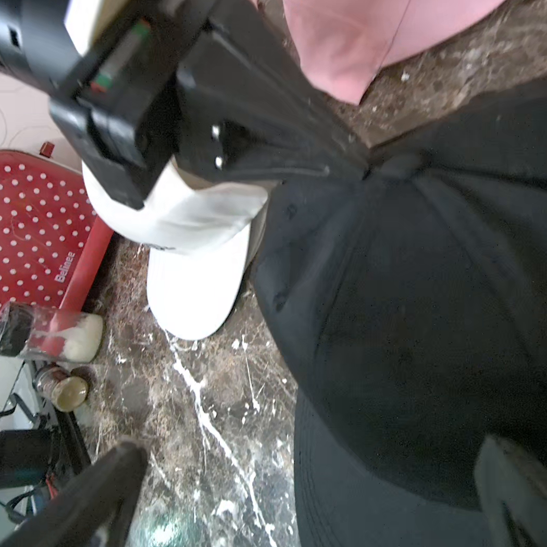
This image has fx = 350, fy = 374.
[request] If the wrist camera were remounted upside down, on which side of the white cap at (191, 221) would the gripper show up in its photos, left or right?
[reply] Left
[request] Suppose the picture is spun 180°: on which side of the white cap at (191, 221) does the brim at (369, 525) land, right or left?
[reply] Left
